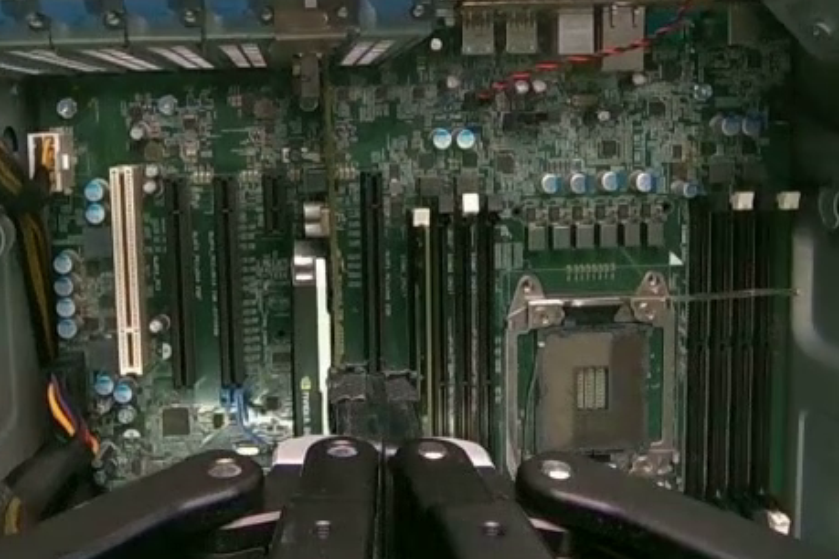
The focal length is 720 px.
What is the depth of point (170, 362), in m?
0.307
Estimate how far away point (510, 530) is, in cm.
8.3
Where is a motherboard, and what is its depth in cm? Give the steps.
Location: (503, 234)
Opposite edges: (55, 252), (786, 252)
Apparent span = 786 - 55 = 731 px
Actual span: about 31.7 cm
Depth = focal length * actual span / apparent span = 720 * 31.7 / 731 = 31.2 cm
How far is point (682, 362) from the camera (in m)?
0.319
